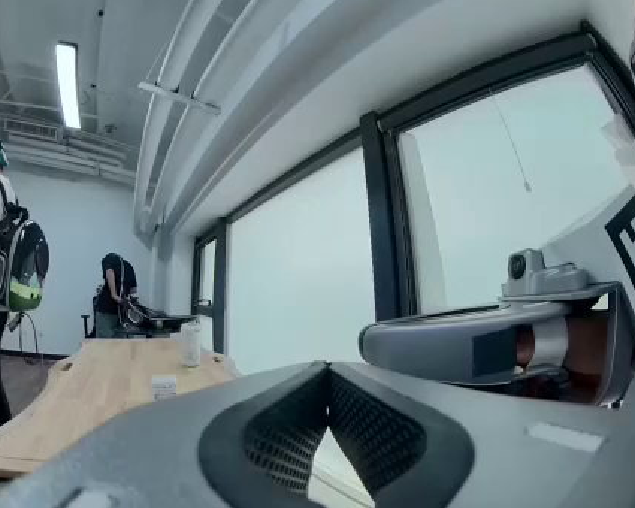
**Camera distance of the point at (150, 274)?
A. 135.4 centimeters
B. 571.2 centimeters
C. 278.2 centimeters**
C

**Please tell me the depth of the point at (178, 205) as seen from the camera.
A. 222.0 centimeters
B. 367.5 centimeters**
A

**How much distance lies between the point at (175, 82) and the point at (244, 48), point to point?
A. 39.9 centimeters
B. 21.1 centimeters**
A

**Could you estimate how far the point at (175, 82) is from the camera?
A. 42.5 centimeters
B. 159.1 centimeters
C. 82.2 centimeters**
C

